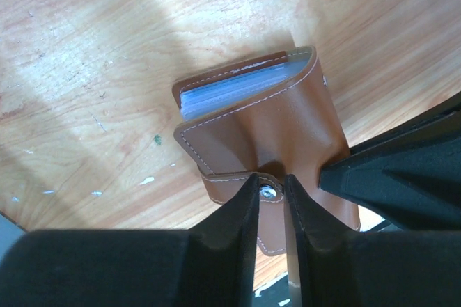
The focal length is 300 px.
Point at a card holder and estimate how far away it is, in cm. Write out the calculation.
Pixel: (270, 133)
Endpoints: (201, 176), (342, 131)
Size in pixels = √((342 - 201)² + (176 - 131)²) = 148 px
Real size ≈ 7.3 cm
Distance from the camera = focal length · real size / size in pixels = 300 · 7.3 / 148 = 14.8 cm
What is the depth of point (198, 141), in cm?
13.5
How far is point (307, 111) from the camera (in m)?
0.14
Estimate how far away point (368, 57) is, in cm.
17.0
